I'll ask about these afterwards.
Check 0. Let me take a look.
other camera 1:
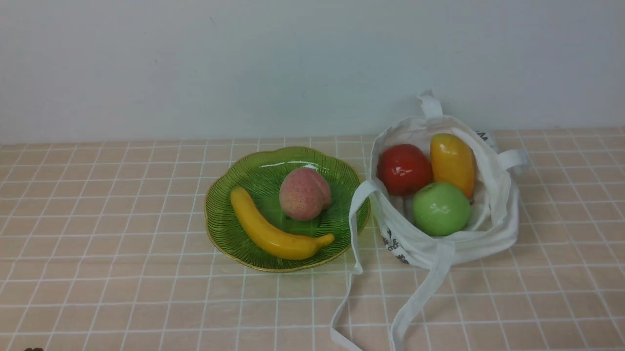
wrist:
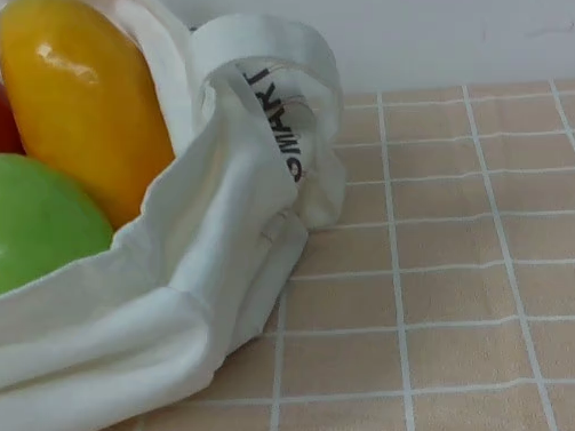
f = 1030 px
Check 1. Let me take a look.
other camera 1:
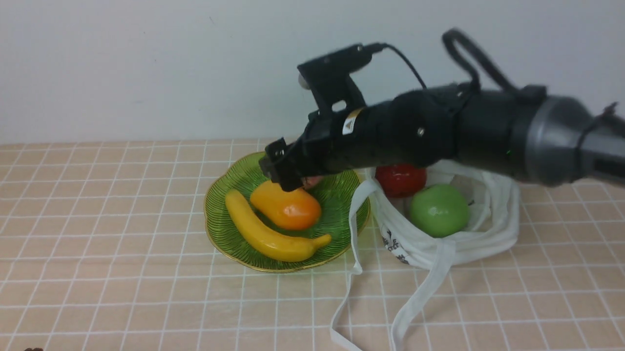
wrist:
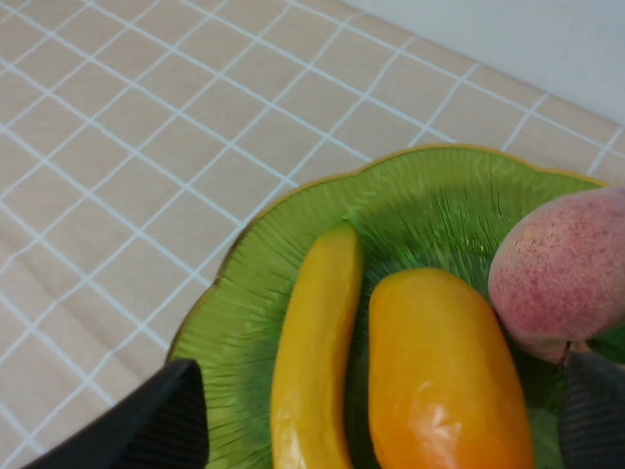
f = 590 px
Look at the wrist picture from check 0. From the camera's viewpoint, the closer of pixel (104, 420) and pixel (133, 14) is pixel (104, 420).
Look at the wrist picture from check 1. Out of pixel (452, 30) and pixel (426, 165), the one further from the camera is pixel (452, 30).
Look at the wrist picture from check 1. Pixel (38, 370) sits 28.5 cm from the camera.
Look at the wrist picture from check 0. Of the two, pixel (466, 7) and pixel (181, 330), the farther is pixel (466, 7).
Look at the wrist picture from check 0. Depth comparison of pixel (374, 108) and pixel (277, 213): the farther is pixel (374, 108).
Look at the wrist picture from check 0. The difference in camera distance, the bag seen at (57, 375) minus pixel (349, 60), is -25.2 cm.
